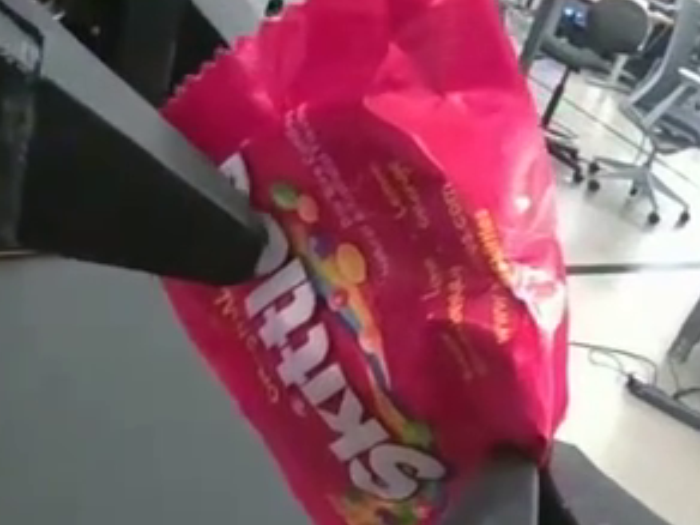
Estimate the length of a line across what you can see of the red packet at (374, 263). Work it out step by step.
True size ≈ 6.2 cm
Edges: (213, 370), (543, 152)
Size in pixels = √((543 - 213)² + (370 - 152)²) = 396 px
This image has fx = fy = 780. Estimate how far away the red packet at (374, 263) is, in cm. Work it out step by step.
Distance = focal length × true size / size in pixels = 780 × 6.2 / 396 = 12.2 cm
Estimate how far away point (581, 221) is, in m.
3.872
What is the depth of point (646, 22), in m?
4.096
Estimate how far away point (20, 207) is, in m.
0.115
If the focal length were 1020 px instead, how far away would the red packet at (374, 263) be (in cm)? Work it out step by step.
Distance = focal length × true size / size in pixels = 1020 × 6.2 / 396 = 16.0 cm
